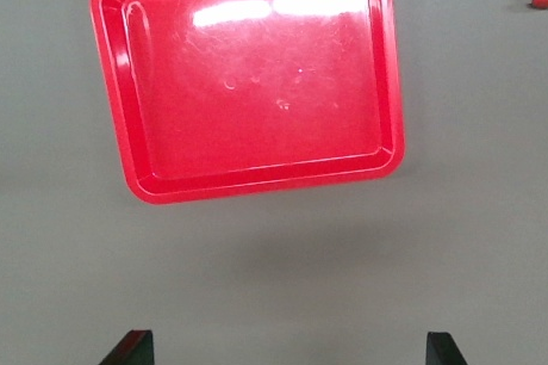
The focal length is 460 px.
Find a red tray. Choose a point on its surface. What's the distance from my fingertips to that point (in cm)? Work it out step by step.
Where the fingertips would meet: at (291, 342), depth ≈ 16.4 cm
Red tray: at (251, 73), depth ≈ 54.8 cm
Ahead = object depth − fingertip depth = 54.8 − 16.4 = 38.4 cm
Right of the fingertips ≈ -7.1 cm
Down from the fingertips ≈ -17.4 cm
Total distance = √(ahead² + right² + down²) = √(38.4² + (-7.1)² + (-17.4)²) = 42.8 cm
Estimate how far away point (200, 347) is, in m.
0.619
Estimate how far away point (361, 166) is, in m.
0.554
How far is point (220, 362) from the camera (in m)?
0.624
